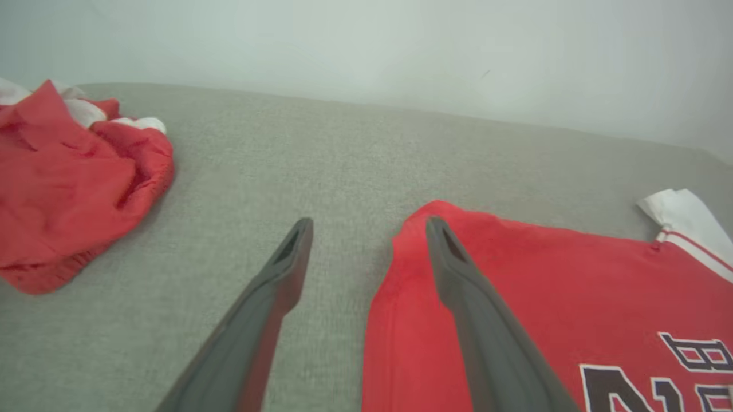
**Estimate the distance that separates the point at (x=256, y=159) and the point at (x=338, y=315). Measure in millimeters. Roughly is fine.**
155mm.

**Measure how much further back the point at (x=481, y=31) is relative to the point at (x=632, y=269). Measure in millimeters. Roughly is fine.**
174mm.

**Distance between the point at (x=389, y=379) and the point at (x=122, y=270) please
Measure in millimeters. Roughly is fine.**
182mm.

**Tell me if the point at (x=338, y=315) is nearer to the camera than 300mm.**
Yep.

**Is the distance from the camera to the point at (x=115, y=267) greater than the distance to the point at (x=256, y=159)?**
Nope.

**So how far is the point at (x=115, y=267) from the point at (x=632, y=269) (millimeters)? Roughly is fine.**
394mm.

